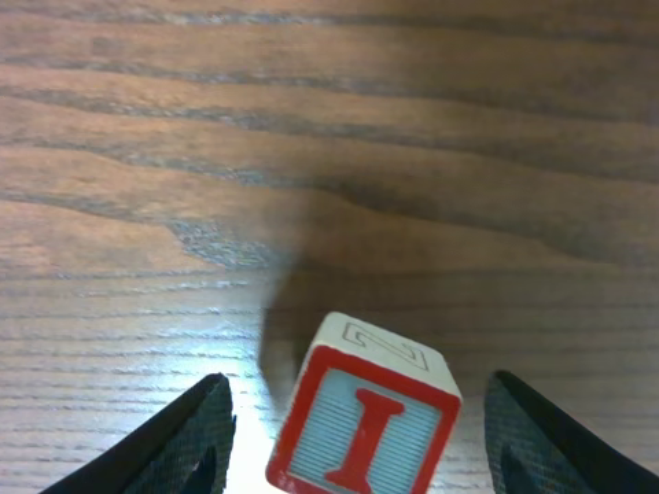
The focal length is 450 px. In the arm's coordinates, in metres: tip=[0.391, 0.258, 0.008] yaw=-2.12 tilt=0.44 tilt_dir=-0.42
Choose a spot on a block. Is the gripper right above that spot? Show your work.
Block: pixel (367, 427)
Spot straight below the gripper: (351, 408)
Error right in the image: about 0.004 m
Error up in the image: about 0.001 m
Image right, in the arm's axes = (cos(yaw), sin(yaw)) = (cos(-2.12), sin(-2.12)) = (-0.522, -0.853)
Image up, in the arm's axes = (-sin(yaw), cos(yaw)) = (0.853, -0.522)
Move = error right * image right + error up * image up = 0.004 * (-0.522, -0.853) + 0.001 * (0.853, -0.522) = (-0.001, -0.004) m
Target = tip + move = (0.391, 0.258) + (-0.001, -0.004) = (0.390, 0.254) m
Distance to move = sqrt((-0.001)^2 + (-0.004)^2) = 0.004 m
Lined up (within 0.02 m)? 0.004 < 0.02, so yes
